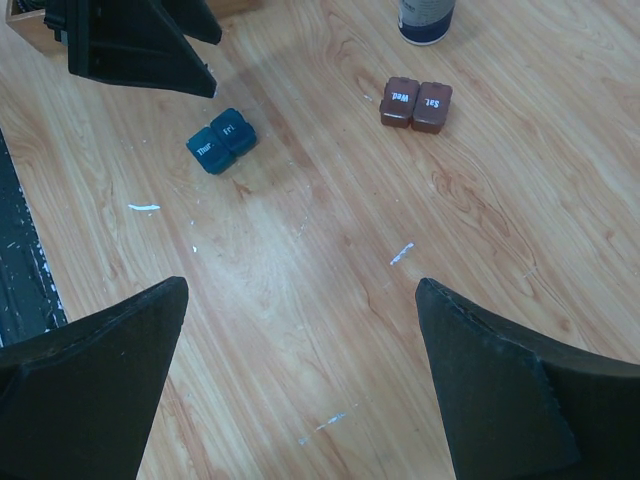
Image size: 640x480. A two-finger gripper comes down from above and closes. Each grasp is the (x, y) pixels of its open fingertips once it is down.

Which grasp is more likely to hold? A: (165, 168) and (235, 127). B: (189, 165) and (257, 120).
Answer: B

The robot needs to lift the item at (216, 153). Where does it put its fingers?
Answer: [[190, 132], [265, 163]]

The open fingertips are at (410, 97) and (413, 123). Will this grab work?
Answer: No

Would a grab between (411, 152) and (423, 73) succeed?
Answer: Yes

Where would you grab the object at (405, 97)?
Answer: [[372, 118], [457, 107]]

